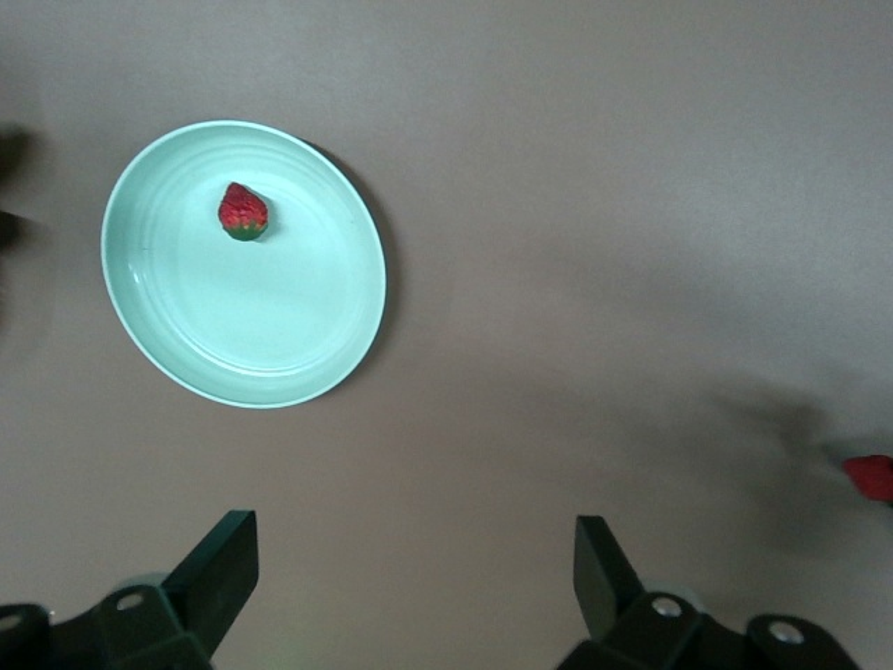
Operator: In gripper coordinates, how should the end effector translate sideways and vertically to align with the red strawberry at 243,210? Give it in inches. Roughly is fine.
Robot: 5 left, 5 up
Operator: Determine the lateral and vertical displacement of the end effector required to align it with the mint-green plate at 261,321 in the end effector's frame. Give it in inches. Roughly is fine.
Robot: 5 left, 2 up
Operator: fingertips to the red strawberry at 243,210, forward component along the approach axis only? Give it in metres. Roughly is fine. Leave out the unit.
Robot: 0.20
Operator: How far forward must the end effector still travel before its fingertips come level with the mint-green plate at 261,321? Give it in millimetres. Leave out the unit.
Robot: 243
